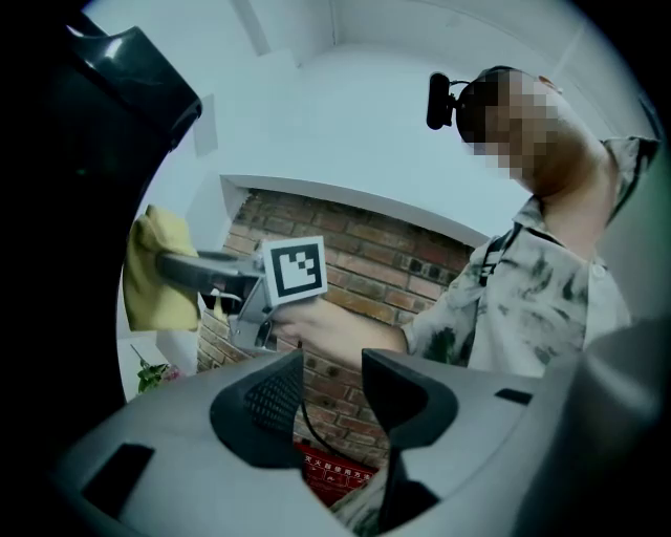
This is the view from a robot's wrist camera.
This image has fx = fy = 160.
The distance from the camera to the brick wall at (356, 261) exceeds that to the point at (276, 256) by 0.365m.
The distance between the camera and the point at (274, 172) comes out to 0.452m.
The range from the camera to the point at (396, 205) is 0.403m.
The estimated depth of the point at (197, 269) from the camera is 0.128m.
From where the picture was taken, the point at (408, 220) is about 0.453m away.
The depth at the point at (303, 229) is 0.563m.
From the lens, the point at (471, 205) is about 0.356m away.
